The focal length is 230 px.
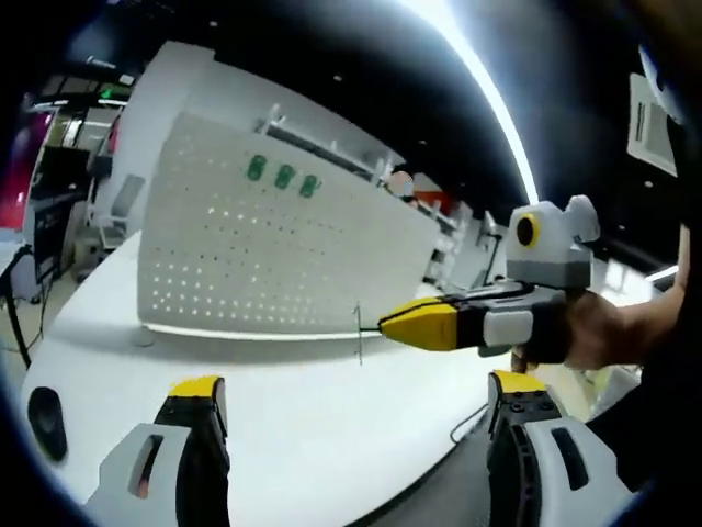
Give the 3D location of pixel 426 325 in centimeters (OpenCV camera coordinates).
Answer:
(4.3, 3.4, 13.3)

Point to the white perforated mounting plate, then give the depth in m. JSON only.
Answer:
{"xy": [274, 264], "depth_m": 0.411}

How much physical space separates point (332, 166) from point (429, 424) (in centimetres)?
50.5

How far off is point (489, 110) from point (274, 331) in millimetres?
3161

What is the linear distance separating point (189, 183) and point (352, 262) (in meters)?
0.368

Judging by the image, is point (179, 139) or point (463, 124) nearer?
point (179, 139)

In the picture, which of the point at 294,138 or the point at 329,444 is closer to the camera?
the point at 329,444

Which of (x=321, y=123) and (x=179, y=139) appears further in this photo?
(x=321, y=123)

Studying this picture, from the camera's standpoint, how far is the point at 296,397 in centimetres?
31.5

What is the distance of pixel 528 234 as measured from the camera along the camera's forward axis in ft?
0.469

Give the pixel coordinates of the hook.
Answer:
(359, 331)

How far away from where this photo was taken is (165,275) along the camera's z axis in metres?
0.289

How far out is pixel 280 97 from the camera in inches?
87.75

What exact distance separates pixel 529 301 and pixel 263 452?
30.3 cm

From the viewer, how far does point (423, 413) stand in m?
0.360

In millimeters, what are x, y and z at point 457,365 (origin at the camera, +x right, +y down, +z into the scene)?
(311, 288, 611)

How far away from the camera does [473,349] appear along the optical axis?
777 mm

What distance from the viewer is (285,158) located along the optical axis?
354 mm

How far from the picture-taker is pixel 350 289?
1.780 feet
